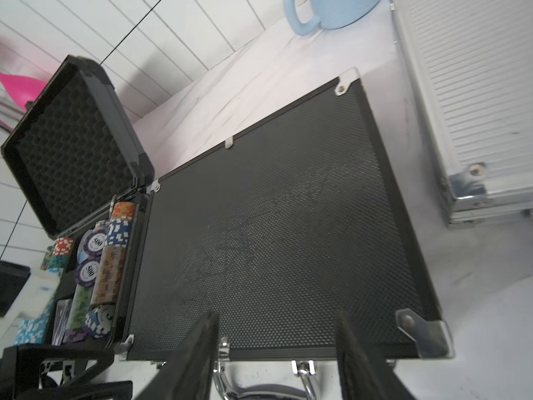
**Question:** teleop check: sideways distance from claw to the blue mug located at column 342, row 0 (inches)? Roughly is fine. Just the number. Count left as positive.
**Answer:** -3

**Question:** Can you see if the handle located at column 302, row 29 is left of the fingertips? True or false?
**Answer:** False.

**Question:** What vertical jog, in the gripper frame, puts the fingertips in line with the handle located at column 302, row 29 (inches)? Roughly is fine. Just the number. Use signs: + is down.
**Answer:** -5

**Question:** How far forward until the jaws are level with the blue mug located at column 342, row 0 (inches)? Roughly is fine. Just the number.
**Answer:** 12

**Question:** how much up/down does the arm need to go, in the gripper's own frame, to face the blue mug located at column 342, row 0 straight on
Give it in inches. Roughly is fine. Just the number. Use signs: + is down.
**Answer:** -6

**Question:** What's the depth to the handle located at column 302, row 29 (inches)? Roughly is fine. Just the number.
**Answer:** 13

